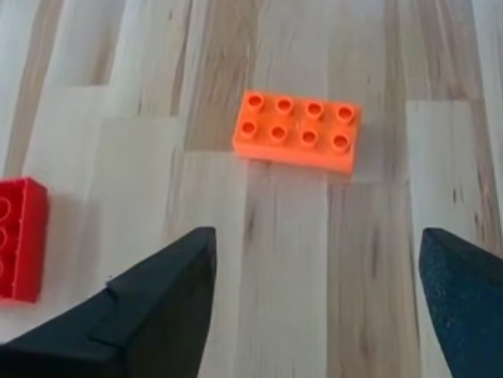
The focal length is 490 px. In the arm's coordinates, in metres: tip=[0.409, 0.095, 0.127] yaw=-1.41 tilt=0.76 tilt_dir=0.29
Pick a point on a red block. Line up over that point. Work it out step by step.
Red block: pixel (3, 239)
Spot straight below the gripper: (339, 320)
Error right in the picture ~ -0.173 m
Error up in the picture ~ 0.041 m
Picture right, in the arm's axes = (cos(yaw), sin(yaw)) = (cos(-1.41), sin(-1.41)) = (0.160, -0.987)
Picture up, in the arm's axes = (-sin(yaw), cos(yaw)) = (0.987, 0.160)
Move = error right * picture right + error up * picture up = -0.173 * (0.160, -0.987) + 0.041 * (0.987, 0.160) = (0.013, 0.177) m
Target = tip + move = (0.409, 0.095) + (0.013, 0.177) = (0.422, 0.272) m
Length of the move = sqrt(0.013**2 + 0.177**2) = 0.177 m
Lined up before moving (within 0.02 m)? 0.177 >= 0.02, so no
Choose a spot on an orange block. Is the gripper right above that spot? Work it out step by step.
Orange block: pixel (297, 132)
Spot straight below the gripper: (339, 320)
Error right in the picture ~ -0.016 m
Error up in the picture ~ 0.093 m
Picture right, in the arm's axes = (cos(yaw), sin(yaw)) = (cos(-1.41), sin(-1.41)) = (0.160, -0.987)
Picture up, in the arm's axes = (-sin(yaw), cos(yaw)) = (0.987, 0.160)
Move = error right * picture right + error up * picture up = -0.016 * (0.160, -0.987) + 0.093 * (0.987, 0.160) = (0.089, 0.031) m
Target = tip + move = (0.409, 0.095) + (0.089, 0.031) = (0.498, 0.126) m
Length of the move = sqrt(0.089**2 + 0.031**2) = 0.094 m
Lined up (within 0.02 m)? 0.094 >= 0.02, so no
